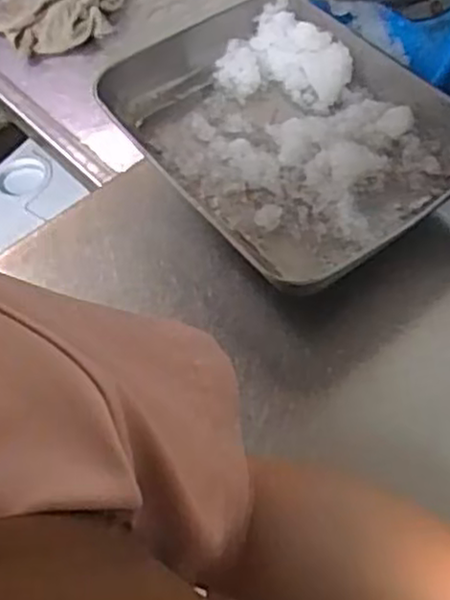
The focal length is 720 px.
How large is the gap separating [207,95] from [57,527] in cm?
45.6

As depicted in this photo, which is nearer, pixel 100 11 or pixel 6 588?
pixel 6 588

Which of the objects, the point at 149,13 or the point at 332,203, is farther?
the point at 149,13

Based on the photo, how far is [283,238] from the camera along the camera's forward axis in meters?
0.495

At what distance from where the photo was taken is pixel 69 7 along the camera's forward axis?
80.3 cm

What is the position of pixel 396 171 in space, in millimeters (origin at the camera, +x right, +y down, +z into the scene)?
(128, -96, 515)

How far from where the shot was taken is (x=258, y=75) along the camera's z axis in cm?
58.2

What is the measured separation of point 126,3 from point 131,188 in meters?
0.378

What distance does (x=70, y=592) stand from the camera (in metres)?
0.186

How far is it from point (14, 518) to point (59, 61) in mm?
723

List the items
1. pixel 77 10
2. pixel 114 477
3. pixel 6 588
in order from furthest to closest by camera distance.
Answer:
pixel 77 10 > pixel 114 477 > pixel 6 588

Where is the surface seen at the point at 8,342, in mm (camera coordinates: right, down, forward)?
(-55, 10, 194)

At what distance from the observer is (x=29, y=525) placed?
0.183 m

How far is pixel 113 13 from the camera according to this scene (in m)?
0.838

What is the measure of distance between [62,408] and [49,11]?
0.727m

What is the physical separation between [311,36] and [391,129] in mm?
114

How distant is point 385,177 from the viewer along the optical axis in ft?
1.689

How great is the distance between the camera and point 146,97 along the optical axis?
1.895ft

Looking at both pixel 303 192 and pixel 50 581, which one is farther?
pixel 303 192

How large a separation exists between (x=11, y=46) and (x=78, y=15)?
0.289 ft

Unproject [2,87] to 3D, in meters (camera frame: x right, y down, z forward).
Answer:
(-0.242, -0.235, 0.789)

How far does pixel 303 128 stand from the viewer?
1.726ft

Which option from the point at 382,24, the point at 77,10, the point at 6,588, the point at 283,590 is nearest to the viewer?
the point at 6,588
